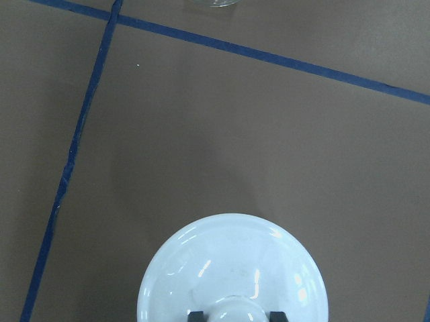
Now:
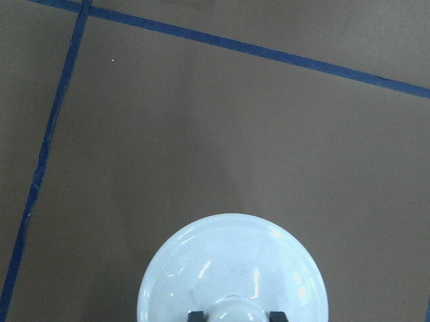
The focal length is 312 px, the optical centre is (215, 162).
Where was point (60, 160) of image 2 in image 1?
[88, 157]
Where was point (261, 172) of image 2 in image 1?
[274, 172]
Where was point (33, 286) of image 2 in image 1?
[60, 273]
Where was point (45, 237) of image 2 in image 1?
[73, 228]
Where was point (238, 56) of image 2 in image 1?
[254, 63]
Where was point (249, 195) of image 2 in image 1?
[262, 193]
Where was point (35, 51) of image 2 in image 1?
[67, 55]
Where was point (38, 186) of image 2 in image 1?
[67, 181]
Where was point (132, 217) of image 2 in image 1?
[153, 210]
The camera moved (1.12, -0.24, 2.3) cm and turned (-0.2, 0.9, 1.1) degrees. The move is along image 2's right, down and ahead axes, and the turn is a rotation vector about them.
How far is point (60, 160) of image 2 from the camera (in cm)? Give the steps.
In image 1: (88, 157)
Lens distortion: small
Corrected for the turn = (88, 157) rotated by (0.2, -0.9, -1.1) degrees = (82, 158)
Parallax in x = 82 − 60 = 22 px
Pixels from centre = 82 − 215 = -133 px
Depth = (focal length × move right − pixels from centre × move ahead) ÷ parallax = (312 × 1.12 − (-133) × 2.3) ÷ 22 = (349.44 − (-305.9)) ÷ 22 = 655.34 ÷ 22 = 29.8 cm
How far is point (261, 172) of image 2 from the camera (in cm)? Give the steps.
In image 1: (274, 172)
Lens distortion: small
Corrected for the turn = (274, 172) rotated by (0.2, -0.9, -1.1) degrees = (269, 170)
Parallax in x = 269 − 261 = 8 px, too small to triangulate
Depth ≈ 30.0 cm
